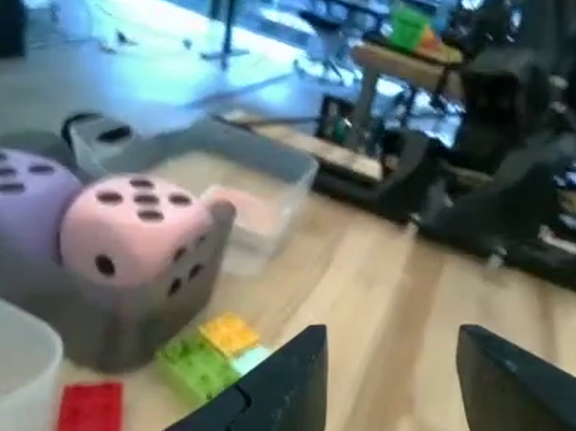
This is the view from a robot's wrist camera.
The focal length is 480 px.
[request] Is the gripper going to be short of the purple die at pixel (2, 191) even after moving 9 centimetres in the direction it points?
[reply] Yes.
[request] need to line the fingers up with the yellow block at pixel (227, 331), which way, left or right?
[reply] Left.
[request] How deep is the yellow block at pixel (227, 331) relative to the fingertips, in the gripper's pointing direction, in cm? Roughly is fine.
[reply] Around 21 centimetres.
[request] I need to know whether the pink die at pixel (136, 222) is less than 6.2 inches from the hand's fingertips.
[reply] No.
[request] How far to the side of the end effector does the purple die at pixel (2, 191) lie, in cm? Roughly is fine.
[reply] Left: 24 centimetres.
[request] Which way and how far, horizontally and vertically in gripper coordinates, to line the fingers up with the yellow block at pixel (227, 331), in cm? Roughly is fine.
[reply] Left: 10 centimetres / down: 11 centimetres.
